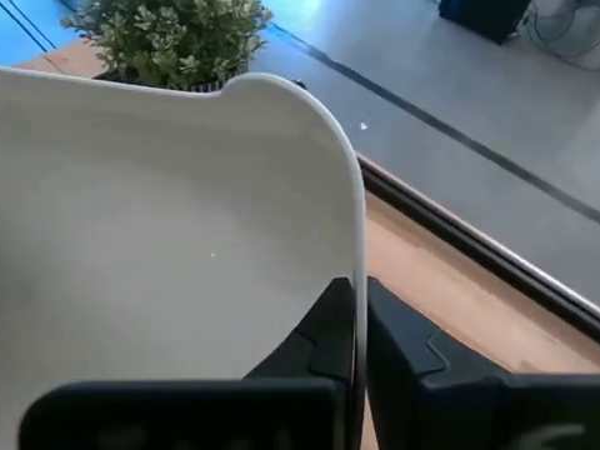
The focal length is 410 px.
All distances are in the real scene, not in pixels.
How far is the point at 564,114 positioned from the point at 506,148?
0.544 metres

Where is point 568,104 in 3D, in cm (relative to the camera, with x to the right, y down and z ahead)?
(152.3, -68.5, 221.9)

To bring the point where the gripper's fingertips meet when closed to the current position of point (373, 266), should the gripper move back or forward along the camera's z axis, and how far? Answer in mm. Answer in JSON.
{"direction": "forward", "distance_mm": 326}

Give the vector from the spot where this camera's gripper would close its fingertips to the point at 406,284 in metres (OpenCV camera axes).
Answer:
(0.099, 0.044, 0.318)

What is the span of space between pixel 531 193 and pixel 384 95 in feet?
2.813

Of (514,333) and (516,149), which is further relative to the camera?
(516,149)

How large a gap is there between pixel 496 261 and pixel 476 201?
1.401 metres

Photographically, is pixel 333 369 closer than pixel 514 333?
Yes

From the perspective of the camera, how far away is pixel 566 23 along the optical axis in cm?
255.3

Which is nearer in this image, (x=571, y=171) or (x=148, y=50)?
(x=148, y=50)

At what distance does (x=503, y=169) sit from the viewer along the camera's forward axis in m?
1.854

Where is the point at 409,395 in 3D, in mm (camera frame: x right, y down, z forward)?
(17, 27, 63)

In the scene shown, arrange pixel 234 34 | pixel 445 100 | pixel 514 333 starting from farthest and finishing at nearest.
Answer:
pixel 445 100, pixel 514 333, pixel 234 34

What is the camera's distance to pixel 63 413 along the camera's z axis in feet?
0.117

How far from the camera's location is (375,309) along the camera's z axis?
0.084 metres

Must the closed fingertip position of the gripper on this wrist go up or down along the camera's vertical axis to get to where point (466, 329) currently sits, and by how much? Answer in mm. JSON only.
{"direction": "down", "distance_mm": 87}

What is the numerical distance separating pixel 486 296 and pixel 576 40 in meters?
2.870

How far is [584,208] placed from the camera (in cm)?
176.7

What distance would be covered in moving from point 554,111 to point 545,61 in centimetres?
50.1

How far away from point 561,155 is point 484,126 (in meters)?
0.406

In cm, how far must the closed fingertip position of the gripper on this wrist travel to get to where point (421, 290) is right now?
33.9

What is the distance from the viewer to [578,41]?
2.478m

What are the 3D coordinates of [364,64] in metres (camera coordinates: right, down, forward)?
(0.358, -0.885, 2.220)

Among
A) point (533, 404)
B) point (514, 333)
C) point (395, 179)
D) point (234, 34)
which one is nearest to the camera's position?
point (533, 404)

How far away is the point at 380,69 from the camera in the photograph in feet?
7.259

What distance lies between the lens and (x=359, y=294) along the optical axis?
0.301ft

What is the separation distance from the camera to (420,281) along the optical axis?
429mm
